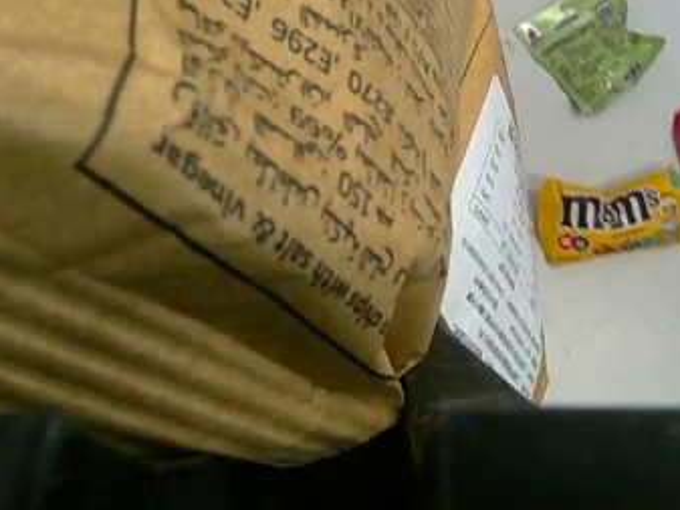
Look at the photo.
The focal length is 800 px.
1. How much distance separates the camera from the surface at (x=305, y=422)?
2.9 in
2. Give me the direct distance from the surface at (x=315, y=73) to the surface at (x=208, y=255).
0.9 in
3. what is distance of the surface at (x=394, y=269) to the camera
3.1 in
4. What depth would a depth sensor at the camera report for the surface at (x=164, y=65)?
2.5 in
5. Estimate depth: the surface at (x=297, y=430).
2.9 in
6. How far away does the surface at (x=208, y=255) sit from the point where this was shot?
2.5 in
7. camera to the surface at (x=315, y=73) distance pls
3.0 in
